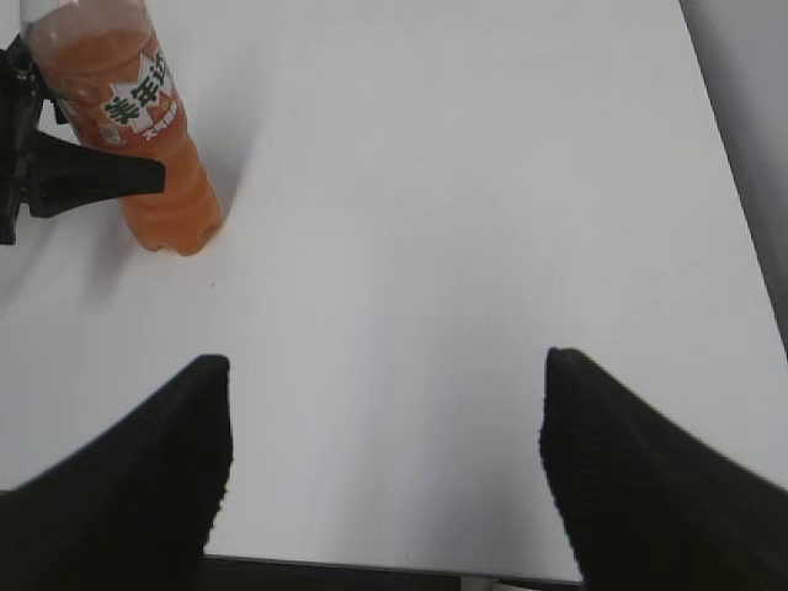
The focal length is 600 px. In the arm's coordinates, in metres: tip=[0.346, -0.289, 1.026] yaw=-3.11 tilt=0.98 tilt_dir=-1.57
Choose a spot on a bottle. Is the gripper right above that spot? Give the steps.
Bottle: at (94, 48)
Spot straight below the gripper: (363, 559)
Gap right in the image: about -0.132 m
Gap up in the image: about 0.199 m
Image right, in the arm's axes = (cos(yaw), sin(yaw)) = (cos(-3.11), sin(-3.11)) = (-1.000, -0.032)
Image up, in the arm's axes = (-sin(yaw), cos(yaw)) = (0.032, -1.000)
Move = gap right * image right + gap up * image up = -0.132 * (-1.000, -0.032) + 0.199 * (0.032, -1.000) = (0.138, -0.195) m
Target = tip + move = (0.346, -0.289) + (0.138, -0.195) = (0.484, -0.484) m
Length of the move = sqrt(0.138^2 + (-0.195)^2) = 0.239 m
Lined up (within 0.02 m)? 0.239 >= 0.02, so no
